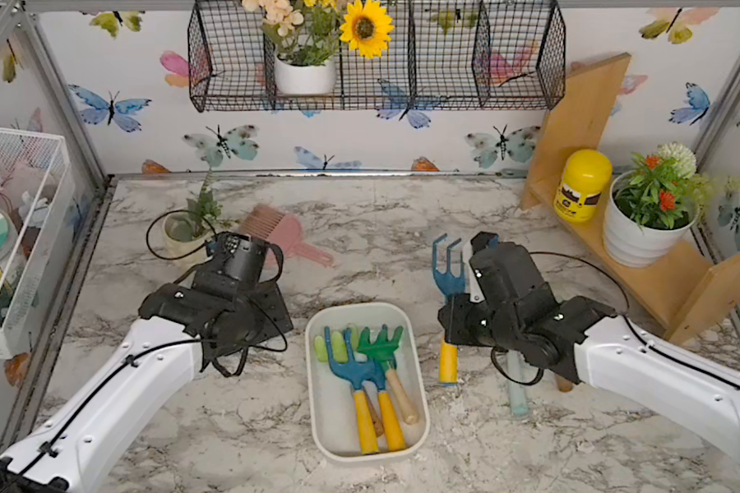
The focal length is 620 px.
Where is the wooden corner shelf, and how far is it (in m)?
(676, 290), 0.966 m
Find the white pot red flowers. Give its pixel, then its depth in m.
(652, 203), 0.885 m
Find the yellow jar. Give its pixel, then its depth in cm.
(587, 172), 99.5 cm
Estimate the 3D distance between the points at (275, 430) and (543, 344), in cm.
45.7
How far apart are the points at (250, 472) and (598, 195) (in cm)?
68.7
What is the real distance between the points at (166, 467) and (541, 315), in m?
0.567
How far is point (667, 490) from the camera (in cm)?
85.8
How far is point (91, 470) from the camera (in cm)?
45.2
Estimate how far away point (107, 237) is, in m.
1.152
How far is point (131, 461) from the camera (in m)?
0.880
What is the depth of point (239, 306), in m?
0.682
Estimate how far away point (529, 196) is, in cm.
114.6
